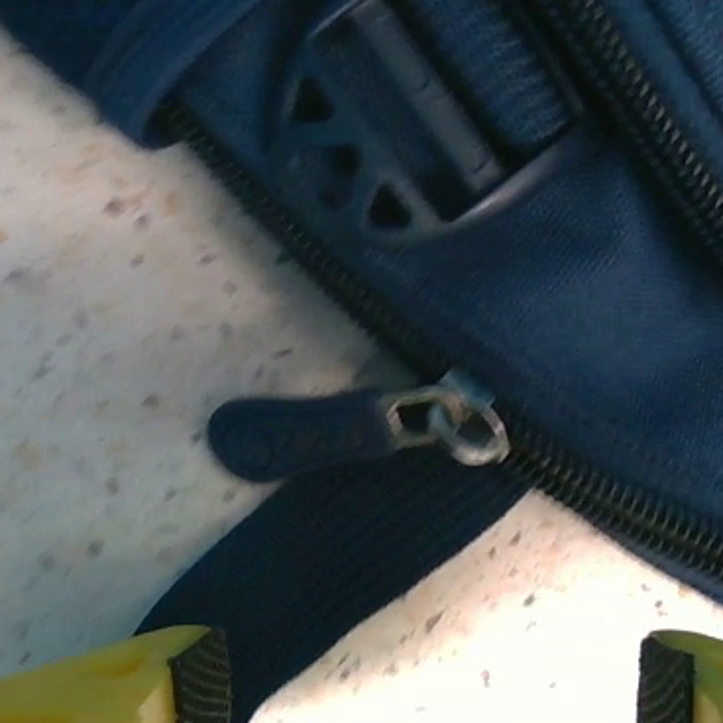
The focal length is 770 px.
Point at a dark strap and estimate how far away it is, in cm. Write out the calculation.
Position in the image: (346, 537)
Opposite edges: (238, 525), (348, 629)
Size in pixels = √((348 - 238)² + (629 - 525)²) = 151 px
True size ≈ 2.3 cm
Depth = focal length × true size / size in pixels = 770 × 2.3 / 151 = 11.7 cm
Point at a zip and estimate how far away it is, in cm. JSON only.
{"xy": [674, 537], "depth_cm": 11.0}
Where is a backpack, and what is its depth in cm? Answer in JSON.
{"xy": [611, 232], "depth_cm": 10.1}
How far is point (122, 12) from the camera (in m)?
0.09
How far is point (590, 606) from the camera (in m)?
0.13
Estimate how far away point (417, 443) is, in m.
0.11
